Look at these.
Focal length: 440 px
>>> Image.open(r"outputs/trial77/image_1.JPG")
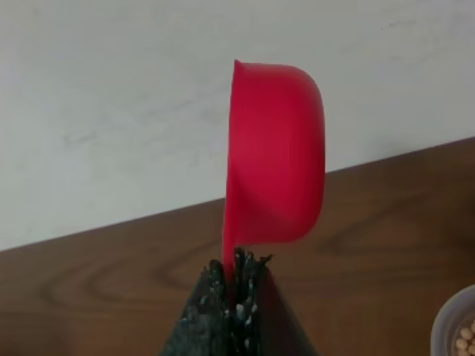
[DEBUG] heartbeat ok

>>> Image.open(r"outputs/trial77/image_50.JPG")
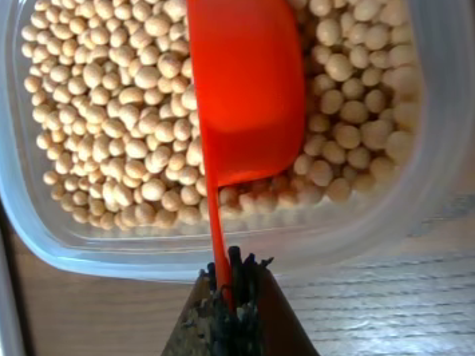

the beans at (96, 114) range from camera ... 0.152 metres
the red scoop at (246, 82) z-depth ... 0.109 metres
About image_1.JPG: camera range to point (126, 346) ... 0.447 metres
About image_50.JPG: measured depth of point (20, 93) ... 0.167 metres
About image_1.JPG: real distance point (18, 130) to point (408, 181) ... 0.470 metres
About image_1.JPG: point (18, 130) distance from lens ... 0.545 metres
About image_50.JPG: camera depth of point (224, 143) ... 0.111 metres
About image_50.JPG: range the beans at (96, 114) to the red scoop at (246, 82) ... 0.068 metres
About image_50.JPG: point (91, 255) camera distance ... 0.145 metres
